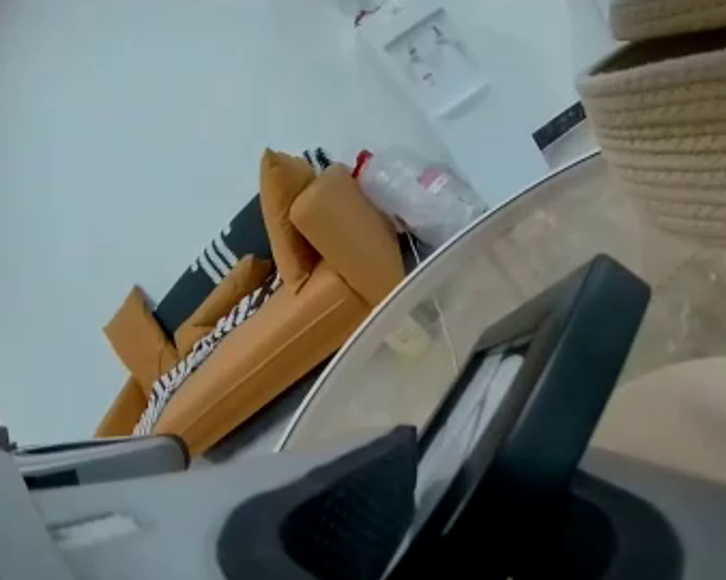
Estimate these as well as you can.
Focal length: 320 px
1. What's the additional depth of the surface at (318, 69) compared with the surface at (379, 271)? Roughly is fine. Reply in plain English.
29cm, approximately.
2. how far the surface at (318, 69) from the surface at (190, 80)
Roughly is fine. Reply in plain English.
The distance is about 56cm.
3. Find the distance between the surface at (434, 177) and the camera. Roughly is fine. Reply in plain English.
The camera is 112cm from the surface at (434, 177).
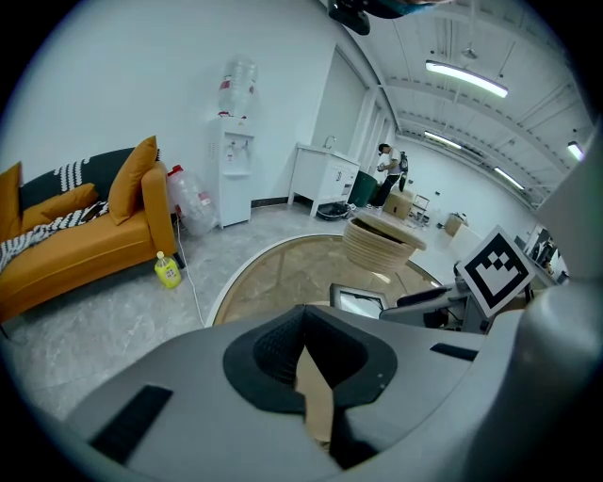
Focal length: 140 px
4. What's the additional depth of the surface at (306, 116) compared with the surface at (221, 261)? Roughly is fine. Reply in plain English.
61cm, approximately.
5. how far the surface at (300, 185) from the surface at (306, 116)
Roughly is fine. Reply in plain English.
The distance is about 90cm.
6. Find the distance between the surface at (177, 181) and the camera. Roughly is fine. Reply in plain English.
The camera is 75cm from the surface at (177, 181).
